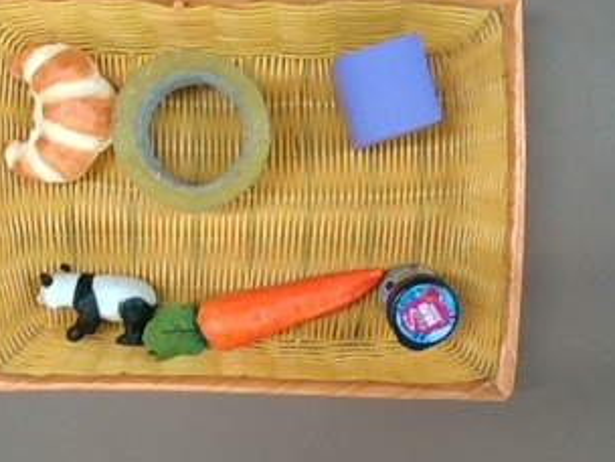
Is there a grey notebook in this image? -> Nope
What's the straight distance from the tape seen at (193, 128) over to point (71, 333)? Answer 'None' if you can't see it. -> Approx. 18 centimetres
How distant is point (35, 333) from the tray seen at (229, 373)? Answer 'None' if you can't see it. -> Approx. 16 centimetres
